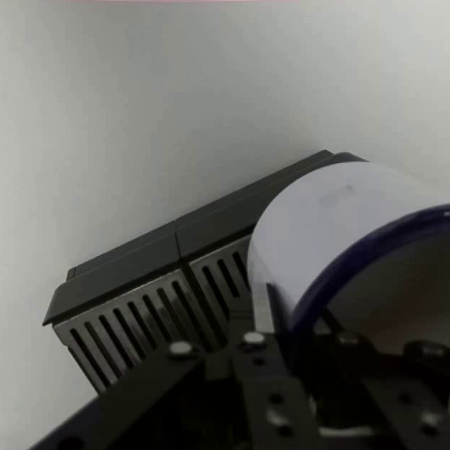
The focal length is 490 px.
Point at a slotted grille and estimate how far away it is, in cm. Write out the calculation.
Pixel: (110, 335)
Opposite edges: (76, 361), (198, 306)
Span in pixels = sqrt((198 - 76)^2 + (361 - 306)^2) = 134 px
Actual span: about 6.4 cm
Distance from the camera = focal length * actual span / span in pixels = 490 * 6.4 / 134 = 23.4 cm
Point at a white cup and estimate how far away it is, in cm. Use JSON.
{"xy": [355, 241], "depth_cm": 13.5}
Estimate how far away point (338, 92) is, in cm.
27.1
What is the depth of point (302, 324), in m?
0.14
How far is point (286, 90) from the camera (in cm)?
26.9
